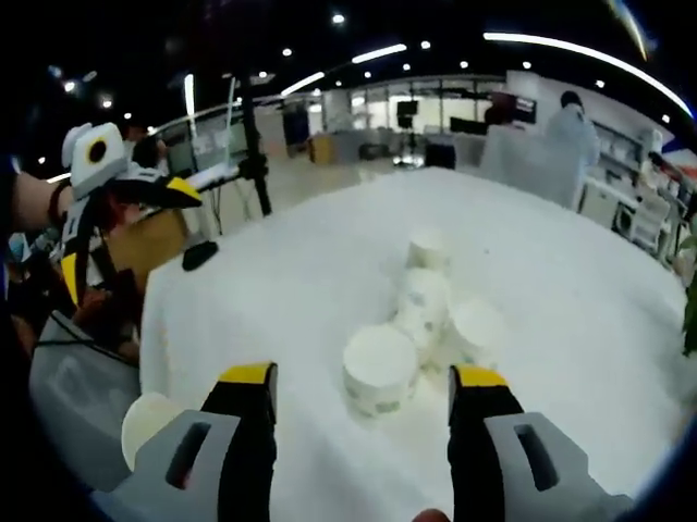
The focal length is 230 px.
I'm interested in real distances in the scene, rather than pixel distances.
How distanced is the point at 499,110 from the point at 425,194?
243.4cm

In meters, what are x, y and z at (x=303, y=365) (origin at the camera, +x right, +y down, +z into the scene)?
(-0.061, 0.108, 0.226)

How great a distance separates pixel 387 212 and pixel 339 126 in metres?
5.09

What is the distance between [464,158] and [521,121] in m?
1.18

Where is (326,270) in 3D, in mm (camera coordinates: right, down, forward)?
(-55, 8, 368)

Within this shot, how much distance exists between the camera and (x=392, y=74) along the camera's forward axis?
3.87 meters

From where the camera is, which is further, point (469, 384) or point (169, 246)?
point (169, 246)

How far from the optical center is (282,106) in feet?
14.28

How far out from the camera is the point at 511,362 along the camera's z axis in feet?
0.66

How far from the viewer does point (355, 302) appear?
11.95 inches

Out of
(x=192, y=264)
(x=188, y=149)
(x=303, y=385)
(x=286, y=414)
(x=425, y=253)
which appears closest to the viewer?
(x=286, y=414)

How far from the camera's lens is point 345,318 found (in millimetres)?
282

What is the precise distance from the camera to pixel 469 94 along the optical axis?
11.782 feet

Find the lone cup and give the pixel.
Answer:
[147, 424]

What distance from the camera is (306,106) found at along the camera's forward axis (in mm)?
4382

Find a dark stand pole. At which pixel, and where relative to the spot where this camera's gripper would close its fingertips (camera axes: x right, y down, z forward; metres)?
[256,141], offset (-0.326, -0.429, 0.450)

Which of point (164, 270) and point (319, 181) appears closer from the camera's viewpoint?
point (164, 270)

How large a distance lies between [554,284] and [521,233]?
0.619 ft

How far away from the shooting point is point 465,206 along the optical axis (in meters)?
0.58
